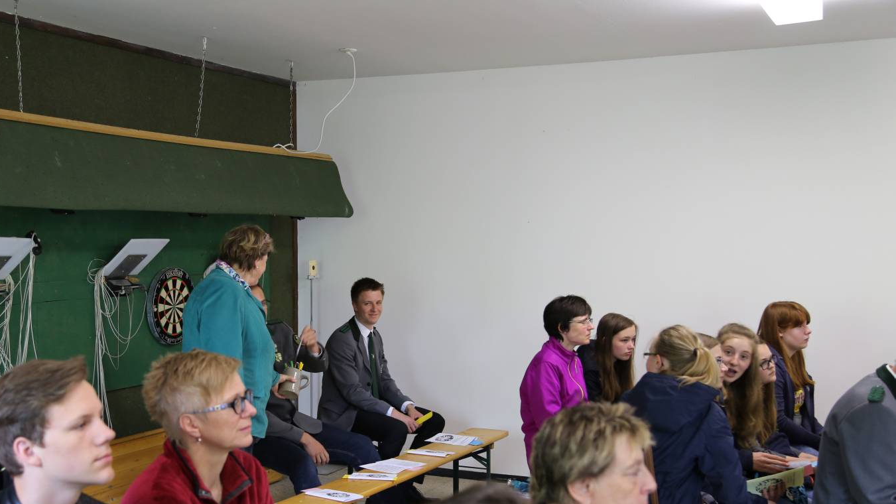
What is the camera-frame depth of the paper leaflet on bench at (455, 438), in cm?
552.0
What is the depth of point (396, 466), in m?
4.820
